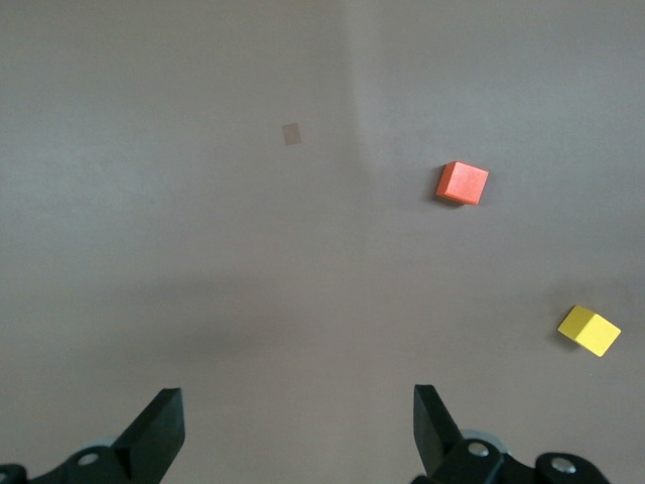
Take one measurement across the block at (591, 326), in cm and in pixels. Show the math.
Actual span ≈ 4.9 cm
Edges: (580, 344), (599, 315)
Span in the image = √((599 - 580)² + (344 - 315)²) = 35 px
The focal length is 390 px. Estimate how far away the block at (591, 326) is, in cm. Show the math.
Depth = focal length × actual span / span in the image = 390 × 4.9 / 35 = 54.6 cm
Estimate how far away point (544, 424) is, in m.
0.633
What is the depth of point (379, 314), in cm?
61.1
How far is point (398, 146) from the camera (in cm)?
57.9
